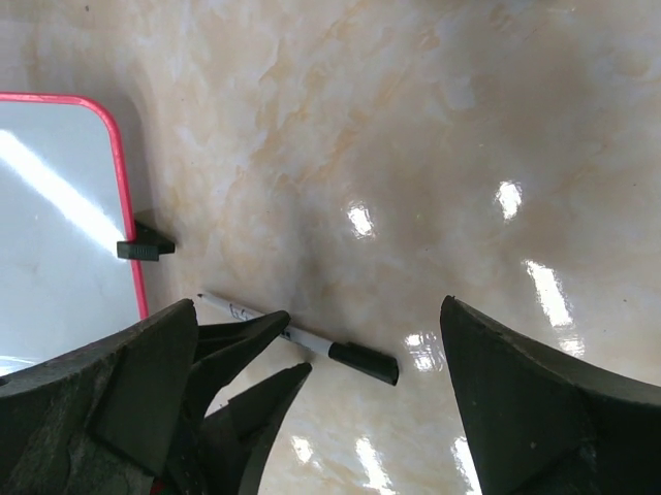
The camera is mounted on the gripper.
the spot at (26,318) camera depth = 33.3cm
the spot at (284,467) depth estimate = 33.7cm
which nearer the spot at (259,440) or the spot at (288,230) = the spot at (259,440)
